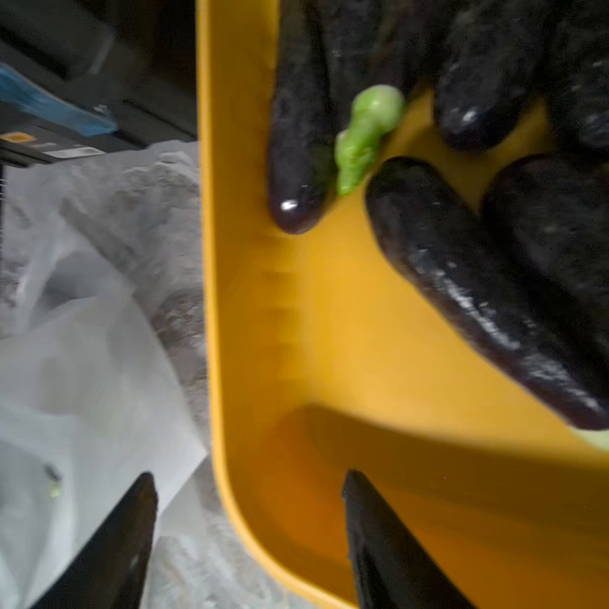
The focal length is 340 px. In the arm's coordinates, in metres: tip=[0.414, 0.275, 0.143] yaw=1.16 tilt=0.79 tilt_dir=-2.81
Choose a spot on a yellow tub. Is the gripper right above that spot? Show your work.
Yellow tub: at (347, 381)
Spot straight below the gripper: (378, 408)
Error right in the picture ~ -0.018 m
Error up in the picture ~ 0.014 m
Picture right, in the arm's axes = (cos(yaw), sin(yaw)) = (cos(1.16), sin(1.16)) = (0.399, 0.917)
Picture up, in the arm's axes = (-sin(yaw), cos(yaw)) = (-0.917, 0.399)
Move = error right * picture right + error up * picture up = -0.018 * (0.399, 0.917) + 0.014 * (-0.917, 0.399) = (-0.020, -0.011) m
Target = tip + move = (0.414, 0.275) + (-0.020, -0.011) = (0.394, 0.264) m
Length of the move = sqrt((-0.020)**2 + (-0.011)**2) = 0.023 m
Lined up (within 0.02 m)? 0.023 >= 0.02, so no
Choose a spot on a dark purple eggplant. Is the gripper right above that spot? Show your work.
Dark purple eggplant: at (303, 119)
Spot straight below the gripper: (378, 408)
Error right in the picture ~ -0.025 m
Error up in the picture ~ 0.153 m
Picture right, in the arm's axes = (cos(yaw), sin(yaw)) = (cos(1.16), sin(1.16)) = (0.399, 0.917)
Picture up, in the arm's axes = (-sin(yaw), cos(yaw)) = (-0.917, 0.399)
Move = error right * picture right + error up * picture up = -0.025 * (0.399, 0.917) + 0.153 * (-0.917, 0.399) = (-0.150, 0.038) m
Target = tip + move = (0.414, 0.275) + (-0.150, 0.038) = (0.264, 0.313) m
Length of the move = sqrt((-0.150)**2 + 0.038**2) = 0.155 m
Lined up (within 0.02 m)? 0.155 >= 0.02, so no
